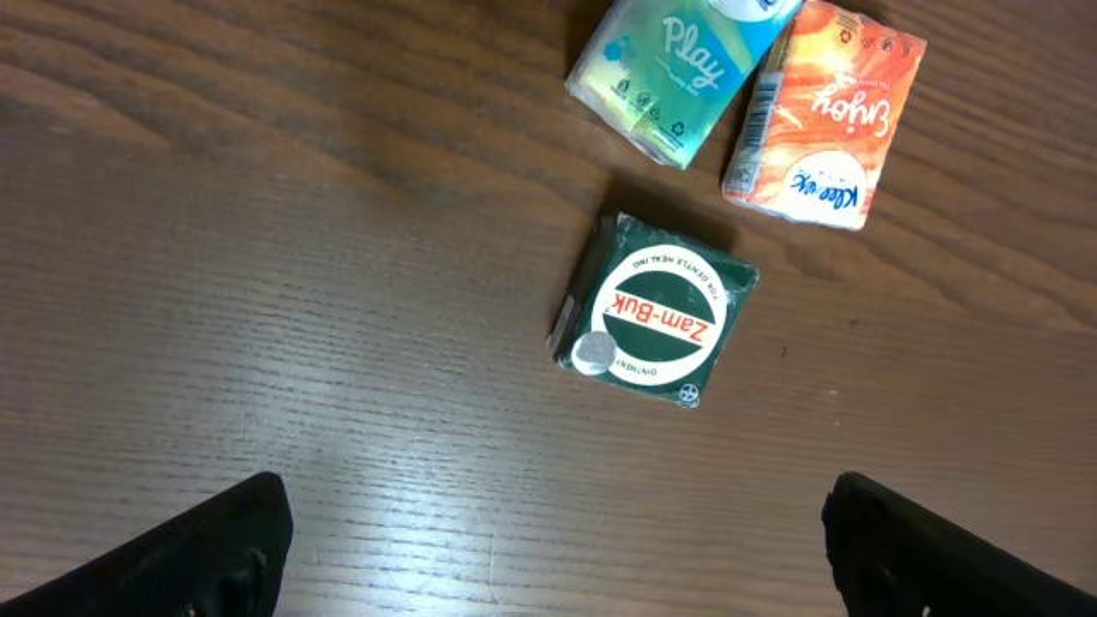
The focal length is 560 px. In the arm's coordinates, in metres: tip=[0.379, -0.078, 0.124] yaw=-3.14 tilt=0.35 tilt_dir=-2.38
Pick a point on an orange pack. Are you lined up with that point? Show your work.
Orange pack: pixel (835, 77)
Going straight down, the gripper lands at: (465, 323)
Offset right in the picture ≈ 0.131 m
Offset up in the picture ≈ 0.093 m
Picture right, in the arm's axes = (cos(yaw), sin(yaw)) = (cos(-3.14), sin(-3.14)) = (-1.000, -0.002)
Picture up, in the arm's axes = (-sin(yaw), cos(yaw)) = (0.002, -1.000)
Move = offset right * picture right + offset up * picture up = 0.131 * (-1.000, -0.002) + 0.093 * (0.002, -1.000) = (-0.131, -0.093) m
New position = tip + move = (0.379, -0.078) + (-0.131, -0.093) = (0.248, -0.171) m
Distance to move = sqrt((-0.131)^2 + (-0.093)^2) = 0.161 m
Lined up (within 0.02 m)? 0.161 >= 0.02, so no
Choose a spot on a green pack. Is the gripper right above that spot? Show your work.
Green pack: pixel (660, 290)
Going straight down, the gripper lands at: (465, 323)
Offset right in the picture ≈ 0.069 m
Offset up in the picture ≈ 0.016 m
Picture right, in the arm's axes = (cos(yaw), sin(yaw)) = (cos(-3.14), sin(-3.14)) = (-1.000, -0.002)
Picture up, in the arm's axes = (-sin(yaw), cos(yaw)) = (0.002, -1.000)
Move = offset right * picture right + offset up * picture up = 0.069 * (-1.000, -0.002) + 0.016 * (0.002, -1.000) = (-0.069, -0.016) m
New position = tip + move = (0.379, -0.078) + (-0.069, -0.016) = (0.310, -0.094) m
Distance to move = sqrt((-0.069)^2 + (-0.016)^2) = 0.071 m
Lined up (within 0.02 m)? 0.071 >= 0.02, so no
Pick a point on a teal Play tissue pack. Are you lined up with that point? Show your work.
Teal Play tissue pack: pixel (676, 50)
Going straight down, the gripper lands at: (465, 323)
Offset right in the picture ≈ 0.067 m
Offset up in the picture ≈ 0.097 m
Picture right, in the arm's axes = (cos(yaw), sin(yaw)) = (cos(-3.14), sin(-3.14)) = (-1.000, -0.002)
Picture up, in the arm's axes = (-sin(yaw), cos(yaw)) = (0.002, -1.000)
Move = offset right * picture right + offset up * picture up = 0.067 * (-1.000, -0.002) + 0.097 * (0.002, -1.000) = (-0.067, -0.097) m
New position = tip + move = (0.379, -0.078) + (-0.067, -0.097) = (0.312, -0.175) m
Distance to move = sqrt((-0.067)^2 + (-0.097)^2) = 0.118 m
Lined up (within 0.02 m)? 0.118 >= 0.02, so no
